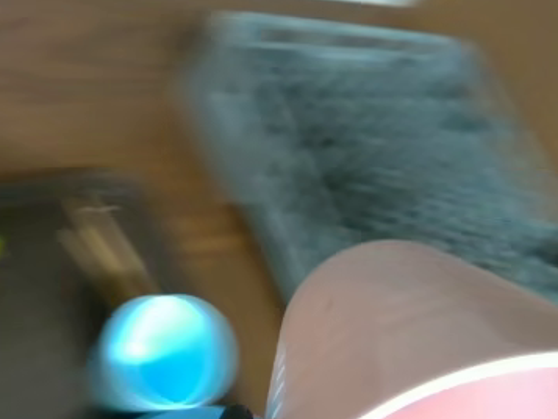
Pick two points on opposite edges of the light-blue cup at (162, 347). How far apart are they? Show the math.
Real size ≈ 7.5 cm
Endpoints: (159, 296), (166, 409)
Size in the image = √((166 − 159)² + (409 − 296)²) = 113 px
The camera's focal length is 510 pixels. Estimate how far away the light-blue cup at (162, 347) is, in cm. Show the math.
Distance from the camera = focal length × real size ÷ size in the image = 510 × 7.5 ÷ 113 = 33.8 cm
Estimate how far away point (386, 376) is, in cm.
6.4
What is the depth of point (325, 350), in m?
0.081
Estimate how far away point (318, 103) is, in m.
0.630
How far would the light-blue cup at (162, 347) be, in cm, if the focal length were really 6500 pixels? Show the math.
Distance from the camera = focal length × real size ÷ size in the image = 6500 × 7.5 ÷ 113 = 431.4 cm
